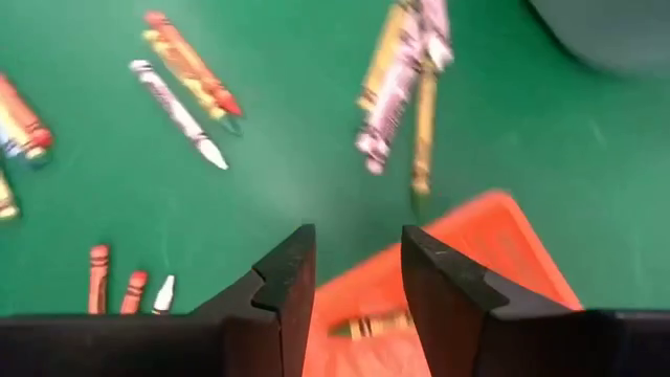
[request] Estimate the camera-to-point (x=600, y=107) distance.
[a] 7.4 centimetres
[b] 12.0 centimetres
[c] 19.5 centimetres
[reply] c
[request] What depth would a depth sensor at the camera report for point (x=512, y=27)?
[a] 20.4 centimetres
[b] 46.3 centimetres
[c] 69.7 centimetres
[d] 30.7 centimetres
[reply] a
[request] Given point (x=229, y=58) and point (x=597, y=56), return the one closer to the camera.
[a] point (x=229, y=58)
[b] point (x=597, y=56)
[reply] b
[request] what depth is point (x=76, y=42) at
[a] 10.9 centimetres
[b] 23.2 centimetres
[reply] b
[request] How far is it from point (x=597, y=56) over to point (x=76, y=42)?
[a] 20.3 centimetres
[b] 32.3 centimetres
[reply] b
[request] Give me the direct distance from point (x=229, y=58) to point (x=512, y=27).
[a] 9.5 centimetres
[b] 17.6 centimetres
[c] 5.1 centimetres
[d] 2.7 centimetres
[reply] b
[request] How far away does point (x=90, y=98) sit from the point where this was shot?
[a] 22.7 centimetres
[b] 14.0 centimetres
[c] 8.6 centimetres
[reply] a
